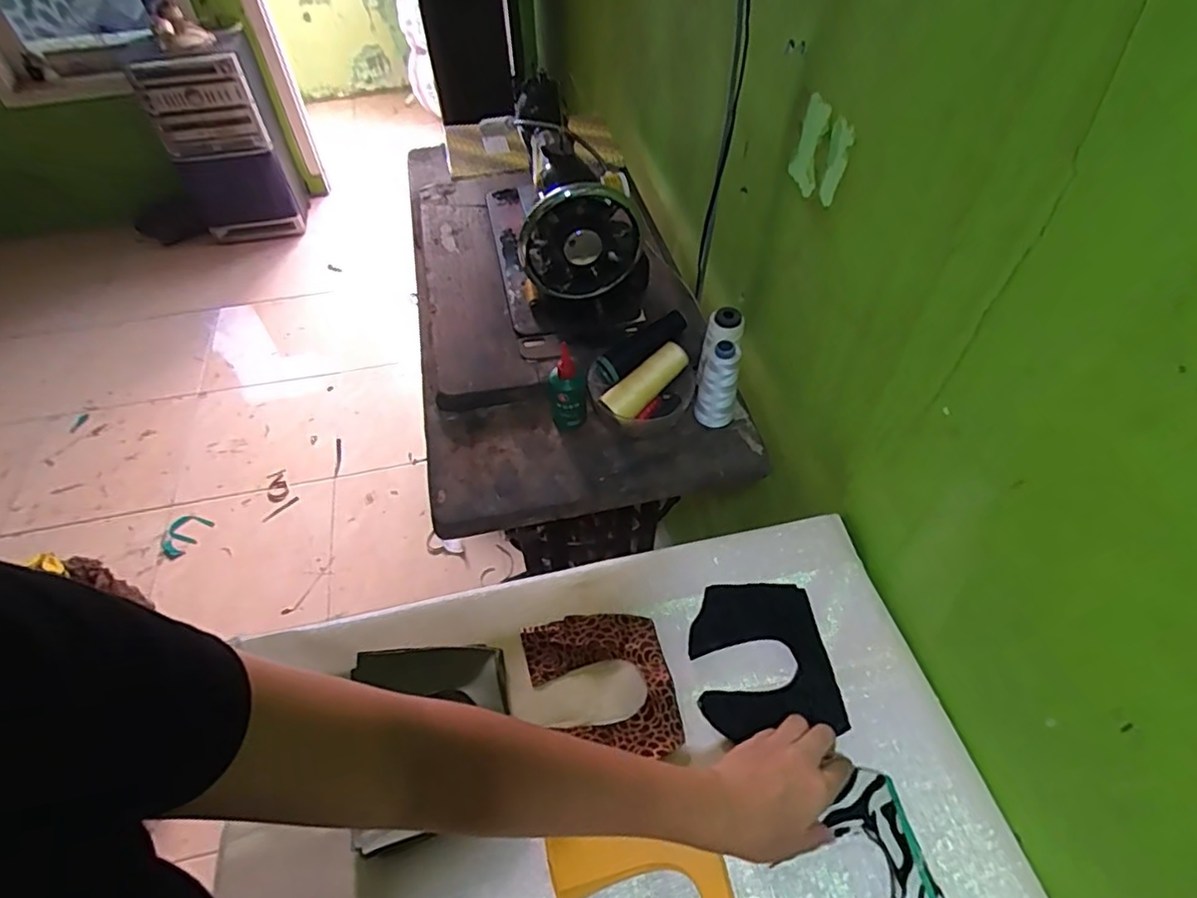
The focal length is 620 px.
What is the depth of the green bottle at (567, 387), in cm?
71.6
